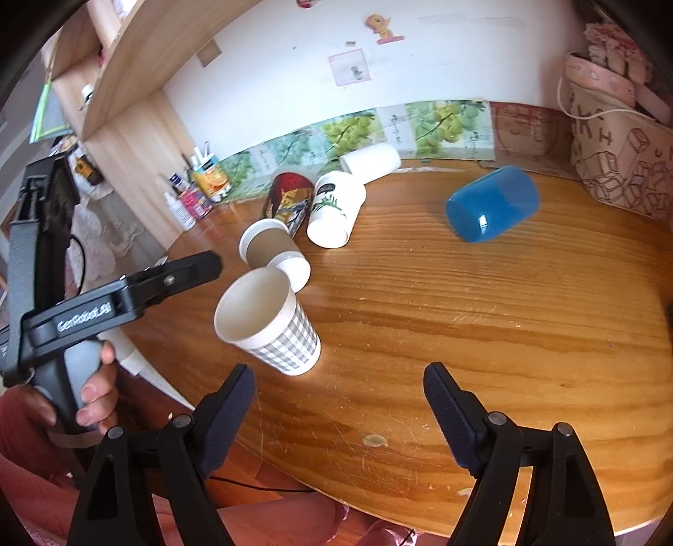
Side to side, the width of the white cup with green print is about 0.059 meters.
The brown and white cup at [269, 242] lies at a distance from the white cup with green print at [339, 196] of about 0.102 meters.
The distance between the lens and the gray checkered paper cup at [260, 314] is 0.221 meters.
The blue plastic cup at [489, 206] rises 0.058 meters from the table.
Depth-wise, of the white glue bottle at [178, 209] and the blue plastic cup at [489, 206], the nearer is the blue plastic cup.
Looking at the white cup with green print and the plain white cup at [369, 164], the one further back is the plain white cup.
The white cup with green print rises 0.066 meters from the table.
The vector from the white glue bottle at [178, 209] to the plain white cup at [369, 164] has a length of 0.549 meters.
